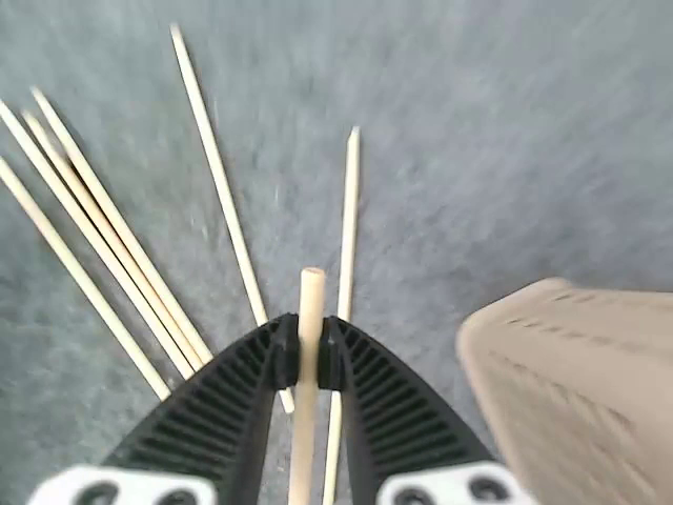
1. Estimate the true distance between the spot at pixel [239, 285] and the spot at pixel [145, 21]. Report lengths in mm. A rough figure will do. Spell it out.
one hundred thirty-seven millimetres
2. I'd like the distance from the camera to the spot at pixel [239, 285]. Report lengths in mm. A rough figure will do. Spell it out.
two hundred forty-three millimetres
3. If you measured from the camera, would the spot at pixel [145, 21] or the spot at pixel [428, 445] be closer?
the spot at pixel [428, 445]
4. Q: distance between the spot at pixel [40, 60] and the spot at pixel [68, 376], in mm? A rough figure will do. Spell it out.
one hundred fifty-four millimetres
